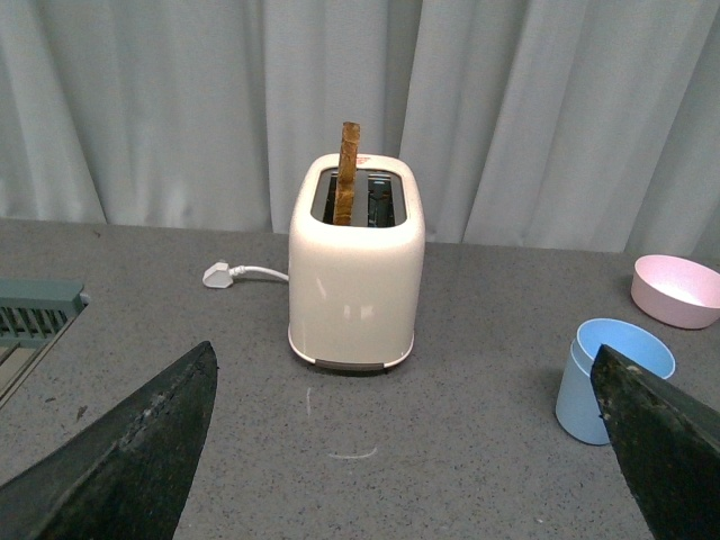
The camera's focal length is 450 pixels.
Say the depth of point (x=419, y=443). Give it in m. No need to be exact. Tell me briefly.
It's roughly 0.41 meters from the lens.
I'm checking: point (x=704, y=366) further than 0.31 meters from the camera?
Yes
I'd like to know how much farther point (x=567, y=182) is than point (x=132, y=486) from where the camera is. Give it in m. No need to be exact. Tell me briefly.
Looks like 0.59 meters.
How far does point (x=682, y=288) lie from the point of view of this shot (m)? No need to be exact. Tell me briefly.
Point (x=682, y=288) sits about 0.63 meters away.
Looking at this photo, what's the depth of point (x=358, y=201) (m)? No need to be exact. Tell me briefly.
0.45 meters from the camera.
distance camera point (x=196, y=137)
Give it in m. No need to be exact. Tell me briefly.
Looks like 0.64 meters.
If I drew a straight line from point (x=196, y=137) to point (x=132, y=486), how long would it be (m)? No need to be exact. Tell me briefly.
Close to 0.65 meters.
